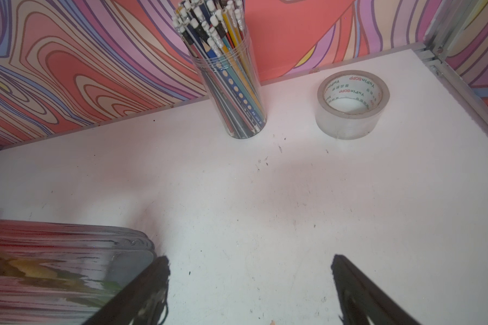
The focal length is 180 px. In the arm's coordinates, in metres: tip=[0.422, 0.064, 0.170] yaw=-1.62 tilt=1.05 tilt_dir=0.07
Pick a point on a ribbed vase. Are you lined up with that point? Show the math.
Ribbed vase: pixel (71, 267)
Going straight down, the gripper lands at: (279, 278)
Gap right in the picture ~ -0.193 m
Gap up in the picture ~ 0.004 m
Picture right, in the arm's axes = (cos(yaw), sin(yaw)) = (cos(-1.62), sin(-1.62)) = (-0.049, -0.999)
Picture up, in the arm's axes = (-sin(yaw), cos(yaw)) = (0.999, -0.049)
Move = gap right * picture right + gap up * picture up = -0.193 * (-0.049, -0.999) + 0.004 * (0.999, -0.049) = (0.013, 0.193) m
New position = tip + move = (0.422, 0.064) + (0.013, 0.193) = (0.435, 0.257) m
Distance to move = sqrt(0.013**2 + 0.193**2) = 0.193 m
Lined up (within 0.02 m)? 0.193 >= 0.02, so no
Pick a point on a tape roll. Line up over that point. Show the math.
Tape roll: pixel (352, 103)
Going straight down, the gripper lands at: (279, 278)
Gap right in the picture ~ 0.150 m
Gap up in the picture ~ 0.250 m
Picture right, in the arm's axes = (cos(yaw), sin(yaw)) = (cos(-1.62), sin(-1.62)) = (-0.049, -0.999)
Picture up, in the arm's axes = (-sin(yaw), cos(yaw)) = (0.999, -0.049)
Move = gap right * picture right + gap up * picture up = 0.150 * (-0.049, -0.999) + 0.250 * (0.999, -0.049) = (0.242, -0.162) m
New position = tip + move = (0.422, 0.064) + (0.242, -0.162) = (0.664, -0.098) m
Distance to move = sqrt(0.242**2 + (-0.162)**2) = 0.291 m
Lined up to begin with (within 0.02 m)? 0.291 >= 0.02, so no
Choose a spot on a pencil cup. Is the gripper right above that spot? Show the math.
Pencil cup: pixel (226, 84)
Going straight down, the gripper lands at: (279, 278)
Gap right in the picture ~ -0.047 m
Gap up in the picture ~ 0.211 m
Picture right, in the arm's axes = (cos(yaw), sin(yaw)) = (cos(-1.62), sin(-1.62)) = (-0.049, -0.999)
Picture up, in the arm's axes = (-sin(yaw), cos(yaw)) = (0.999, -0.049)
Move = gap right * picture right + gap up * picture up = -0.047 * (-0.049, -0.999) + 0.211 * (0.999, -0.049) = (0.213, 0.037) m
New position = tip + move = (0.422, 0.064) + (0.213, 0.037) = (0.635, 0.101) m
Distance to move = sqrt(0.213**2 + 0.037**2) = 0.216 m
Lined up (within 0.02 m)? 0.216 >= 0.02, so no
